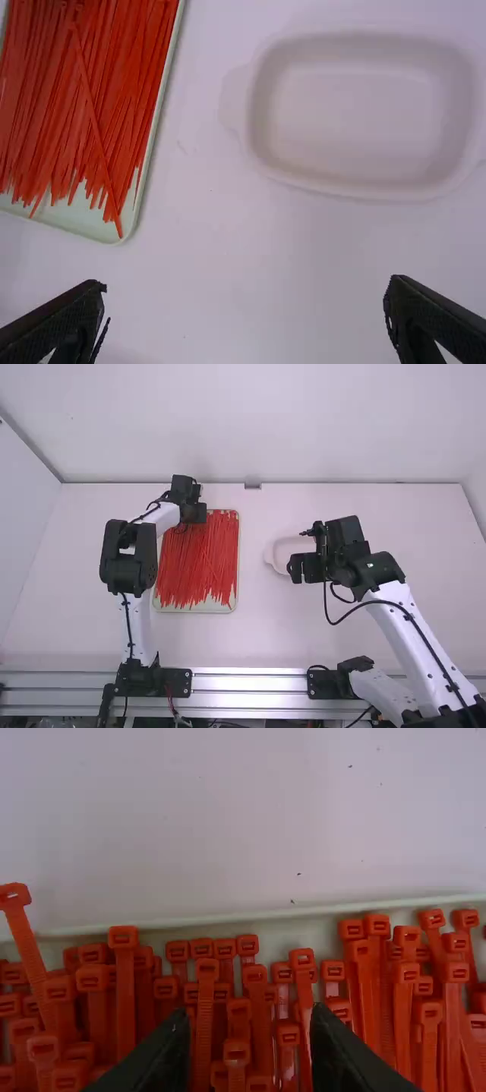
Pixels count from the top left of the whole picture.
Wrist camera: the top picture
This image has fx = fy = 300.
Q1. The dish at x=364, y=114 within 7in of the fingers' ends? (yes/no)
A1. No.

